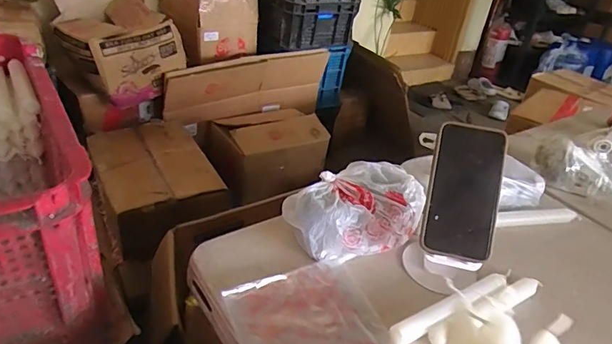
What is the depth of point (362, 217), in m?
0.557
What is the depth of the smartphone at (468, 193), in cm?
52.0
